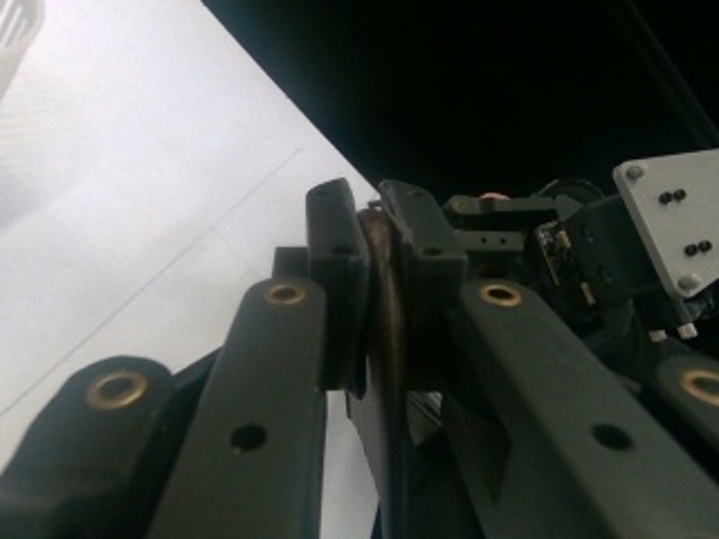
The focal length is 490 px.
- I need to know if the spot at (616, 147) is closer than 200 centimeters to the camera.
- Yes.
